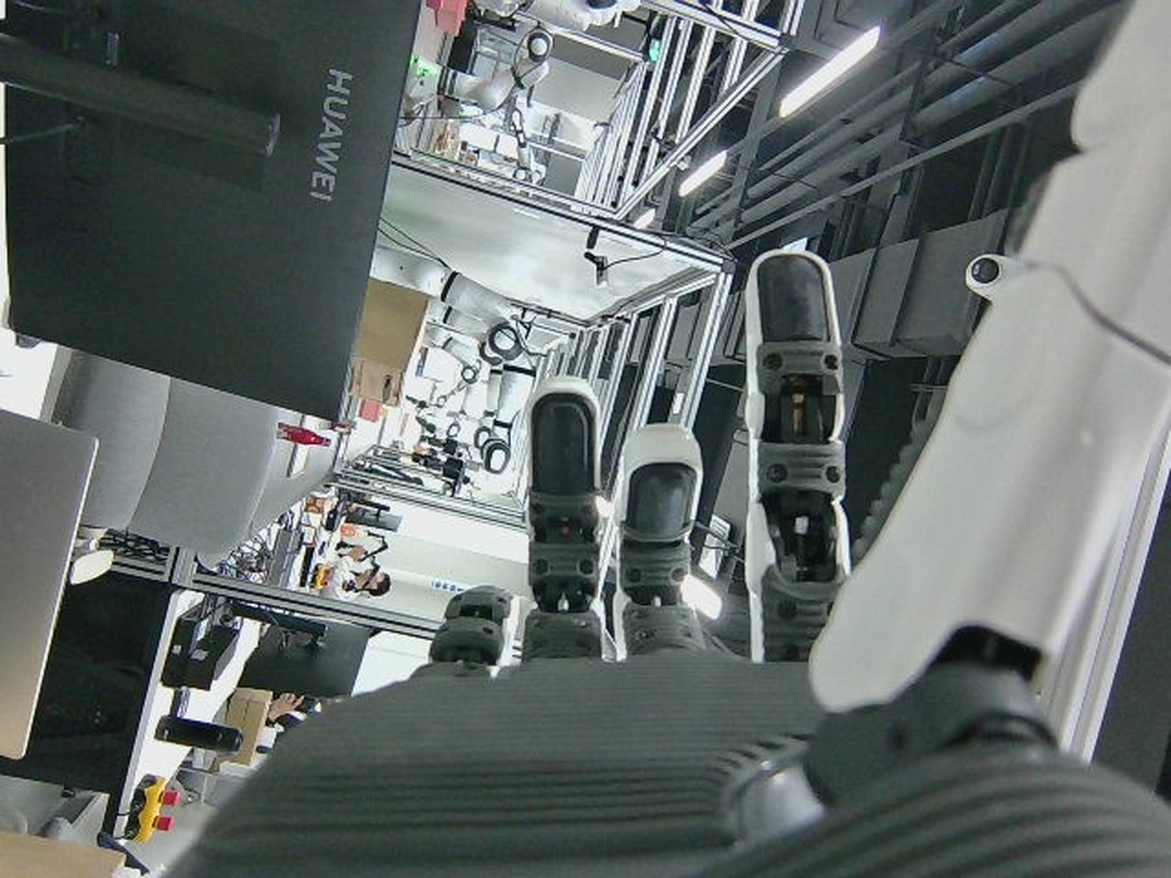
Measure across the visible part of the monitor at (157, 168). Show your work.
Real span ≈ 32.2 cm
Edge pixels: (21, 143), (379, 211)
Apparent span = sqrt((379 - 21)^2 + (211 - 143)^2) = 364 px
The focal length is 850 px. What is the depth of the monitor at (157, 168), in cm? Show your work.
Depth = focal length * real span / apparent span = 850 * 32.2 / 364 = 75.2 cm
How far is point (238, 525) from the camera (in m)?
2.032
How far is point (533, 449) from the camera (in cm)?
21.4
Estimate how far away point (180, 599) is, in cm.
209.9
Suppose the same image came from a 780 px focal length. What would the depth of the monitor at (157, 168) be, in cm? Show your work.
Depth = focal length * real span / apparent span = 780 * 32.2 / 364 = 69.0 cm
